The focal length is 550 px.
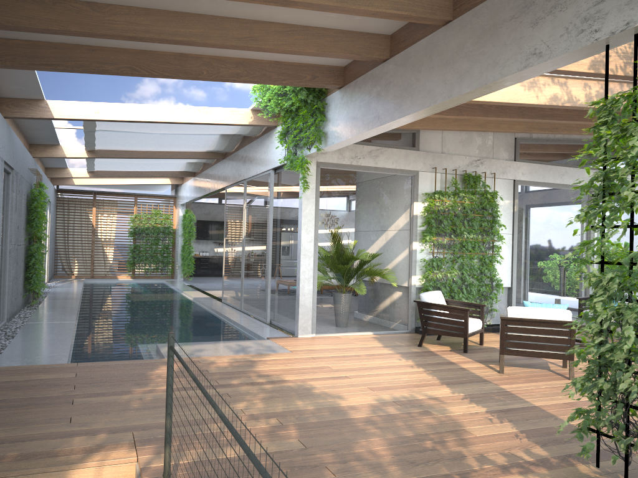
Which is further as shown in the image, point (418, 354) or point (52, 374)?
point (418, 354)

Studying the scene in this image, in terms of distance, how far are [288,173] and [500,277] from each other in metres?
4.13

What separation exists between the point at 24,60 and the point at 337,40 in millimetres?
3223

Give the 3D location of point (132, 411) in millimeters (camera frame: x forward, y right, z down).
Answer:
(4435, -1498, 1388)

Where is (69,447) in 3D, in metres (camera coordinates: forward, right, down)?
(3.64, -1.64, 1.38)

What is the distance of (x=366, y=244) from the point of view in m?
8.73

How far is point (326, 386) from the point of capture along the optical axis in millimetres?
5399

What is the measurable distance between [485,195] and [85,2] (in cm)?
672

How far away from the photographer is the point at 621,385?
3127 millimetres

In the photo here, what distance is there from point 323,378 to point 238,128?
19.2ft

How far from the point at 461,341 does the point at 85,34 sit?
6.38m

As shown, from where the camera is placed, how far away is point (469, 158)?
9.41 metres

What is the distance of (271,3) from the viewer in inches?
172

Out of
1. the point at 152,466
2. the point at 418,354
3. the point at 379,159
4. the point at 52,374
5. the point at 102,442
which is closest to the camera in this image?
the point at 152,466

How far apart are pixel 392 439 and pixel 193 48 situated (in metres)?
4.60

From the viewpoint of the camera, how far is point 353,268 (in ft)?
28.4

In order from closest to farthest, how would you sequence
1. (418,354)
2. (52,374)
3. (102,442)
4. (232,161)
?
(102,442) → (52,374) → (418,354) → (232,161)

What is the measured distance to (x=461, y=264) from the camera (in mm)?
9228

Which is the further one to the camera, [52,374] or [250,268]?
[250,268]

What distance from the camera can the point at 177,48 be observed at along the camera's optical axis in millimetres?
6114

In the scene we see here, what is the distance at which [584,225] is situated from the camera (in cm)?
1049

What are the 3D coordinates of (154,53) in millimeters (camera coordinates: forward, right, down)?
(6163, -1838, -2075)

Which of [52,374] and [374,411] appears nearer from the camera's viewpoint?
[374,411]
